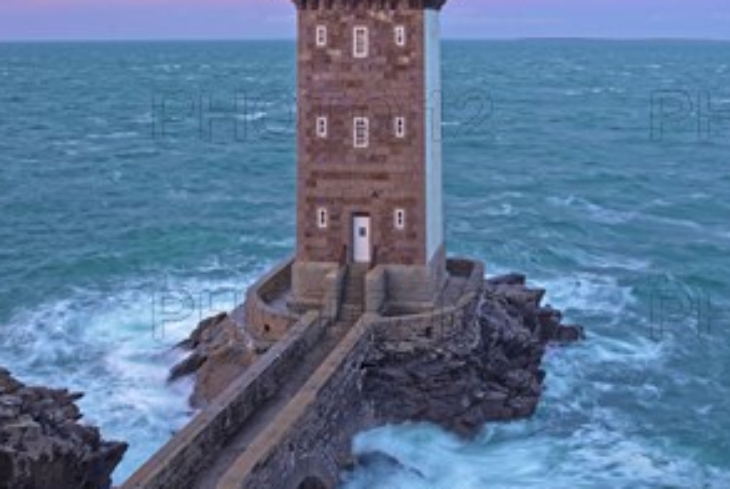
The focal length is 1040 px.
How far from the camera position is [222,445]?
21.6 meters

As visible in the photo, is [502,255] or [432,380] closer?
[432,380]

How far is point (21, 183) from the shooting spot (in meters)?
67.1

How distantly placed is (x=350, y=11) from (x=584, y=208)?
35.1 metres

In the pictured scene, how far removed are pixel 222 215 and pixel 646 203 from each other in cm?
2520

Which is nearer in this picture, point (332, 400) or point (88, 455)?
point (88, 455)

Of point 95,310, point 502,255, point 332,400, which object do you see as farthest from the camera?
point 502,255

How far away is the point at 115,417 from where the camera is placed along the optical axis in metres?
29.5

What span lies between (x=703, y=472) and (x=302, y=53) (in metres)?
15.5

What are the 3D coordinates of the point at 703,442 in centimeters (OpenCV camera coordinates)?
(948, 552, 2920)

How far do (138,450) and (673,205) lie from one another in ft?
139

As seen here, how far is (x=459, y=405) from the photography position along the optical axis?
2869 centimetres

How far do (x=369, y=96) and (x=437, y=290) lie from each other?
5.86m

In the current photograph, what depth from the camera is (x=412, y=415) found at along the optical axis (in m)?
28.1

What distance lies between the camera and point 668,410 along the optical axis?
1231 inches

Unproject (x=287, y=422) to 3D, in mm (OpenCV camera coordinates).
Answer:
(-1563, 3616, 21552)

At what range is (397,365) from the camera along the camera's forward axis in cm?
2792

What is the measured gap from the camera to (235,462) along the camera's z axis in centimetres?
2014

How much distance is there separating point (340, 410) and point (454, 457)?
4.32m

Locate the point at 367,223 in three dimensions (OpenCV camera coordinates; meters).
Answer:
(0.08, -0.60, 29.20)

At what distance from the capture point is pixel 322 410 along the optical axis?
23.6 m

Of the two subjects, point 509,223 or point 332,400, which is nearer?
point 332,400

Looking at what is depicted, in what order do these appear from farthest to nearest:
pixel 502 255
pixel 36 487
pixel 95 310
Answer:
pixel 502 255 → pixel 95 310 → pixel 36 487
